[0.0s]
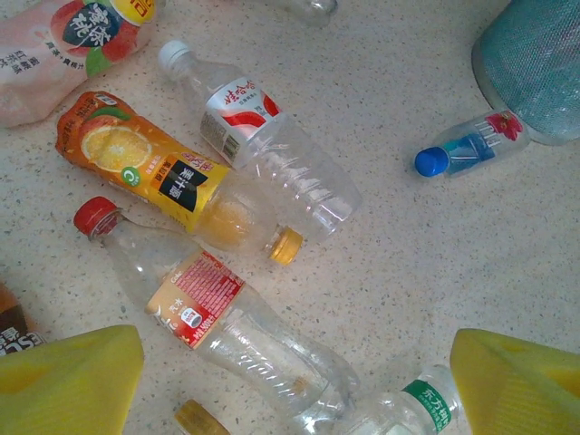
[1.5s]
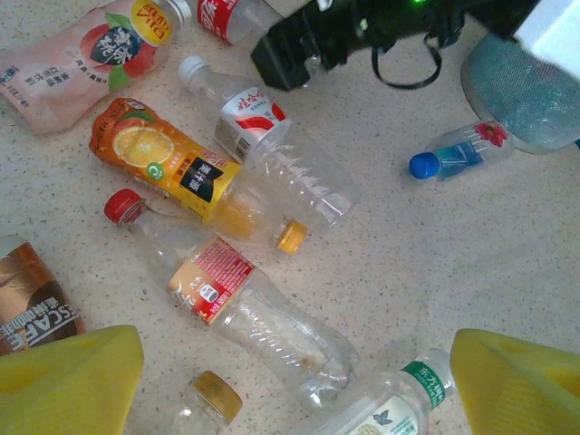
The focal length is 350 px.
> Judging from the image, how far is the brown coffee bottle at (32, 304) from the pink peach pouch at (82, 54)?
Roughly 22.0 centimeters in a straight line.
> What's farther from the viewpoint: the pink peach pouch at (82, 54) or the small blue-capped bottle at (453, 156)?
It's the small blue-capped bottle.
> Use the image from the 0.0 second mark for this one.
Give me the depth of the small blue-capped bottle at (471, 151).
Roughly 38.3 centimeters.
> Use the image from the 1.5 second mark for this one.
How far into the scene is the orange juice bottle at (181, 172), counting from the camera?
The orange juice bottle at (181, 172) sits about 29.7 centimeters away.
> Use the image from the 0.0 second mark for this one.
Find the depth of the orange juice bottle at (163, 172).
About 26.3 centimeters from the camera.
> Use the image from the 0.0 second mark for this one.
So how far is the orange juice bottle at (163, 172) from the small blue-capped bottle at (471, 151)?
Just about 31.9 centimeters.
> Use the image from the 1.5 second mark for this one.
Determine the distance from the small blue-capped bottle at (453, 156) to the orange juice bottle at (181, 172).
About 31.5 centimeters, straight-line.
